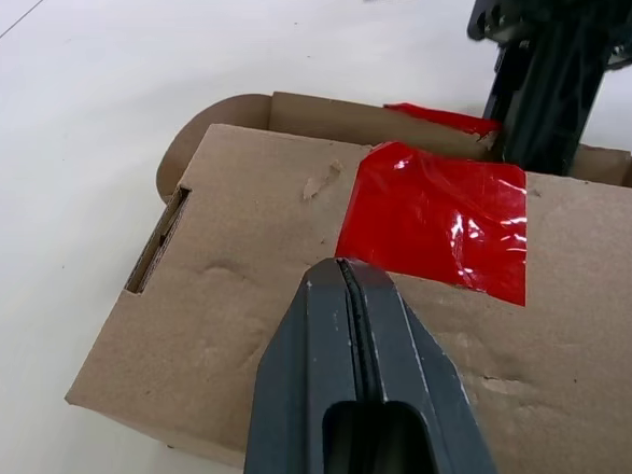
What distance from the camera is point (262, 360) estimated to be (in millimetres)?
66

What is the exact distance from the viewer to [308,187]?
0.119 meters

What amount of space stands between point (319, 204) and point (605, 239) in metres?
0.073

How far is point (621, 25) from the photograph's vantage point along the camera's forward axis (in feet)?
0.431

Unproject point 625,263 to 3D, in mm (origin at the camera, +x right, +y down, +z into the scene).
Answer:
(75, 6, 102)

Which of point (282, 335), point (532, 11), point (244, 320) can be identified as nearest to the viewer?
point (282, 335)

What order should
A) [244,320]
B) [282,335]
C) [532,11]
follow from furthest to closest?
1. [532,11]
2. [244,320]
3. [282,335]

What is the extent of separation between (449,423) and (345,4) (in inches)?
11.98

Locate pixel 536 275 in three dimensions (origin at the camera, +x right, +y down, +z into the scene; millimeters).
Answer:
(53, 9, 102)

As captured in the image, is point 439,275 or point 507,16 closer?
point 439,275

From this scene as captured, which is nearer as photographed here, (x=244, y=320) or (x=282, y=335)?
(x=282, y=335)

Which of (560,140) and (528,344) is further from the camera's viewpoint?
(560,140)

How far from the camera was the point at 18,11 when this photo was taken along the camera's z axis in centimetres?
32.4

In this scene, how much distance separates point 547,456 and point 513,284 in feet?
0.121

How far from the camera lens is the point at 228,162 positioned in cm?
12.5

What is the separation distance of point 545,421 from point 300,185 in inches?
3.16

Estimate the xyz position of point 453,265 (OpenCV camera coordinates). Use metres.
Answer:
(0.033, 0.007, 0.103)

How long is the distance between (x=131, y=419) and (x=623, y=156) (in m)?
0.167

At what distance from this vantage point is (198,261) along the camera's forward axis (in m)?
0.108

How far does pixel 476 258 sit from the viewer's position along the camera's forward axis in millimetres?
104

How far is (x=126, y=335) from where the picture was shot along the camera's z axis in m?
0.097

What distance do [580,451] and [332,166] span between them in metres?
0.088

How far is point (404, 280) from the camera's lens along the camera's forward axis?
0.102 m
